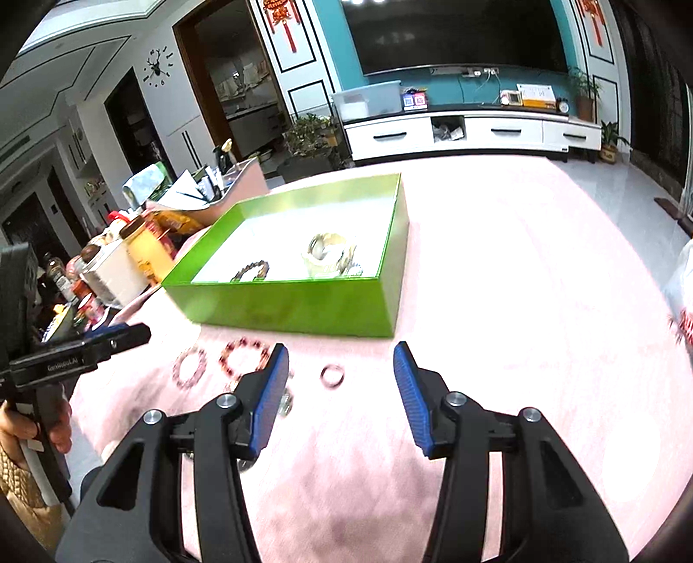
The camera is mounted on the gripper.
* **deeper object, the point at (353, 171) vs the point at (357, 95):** The point at (357, 95).
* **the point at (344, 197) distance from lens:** 0.36m.
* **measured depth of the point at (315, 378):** 0.22m.
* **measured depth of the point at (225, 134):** 2.33m.
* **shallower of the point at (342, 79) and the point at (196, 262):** The point at (196, 262).
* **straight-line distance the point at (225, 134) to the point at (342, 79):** 1.42m.
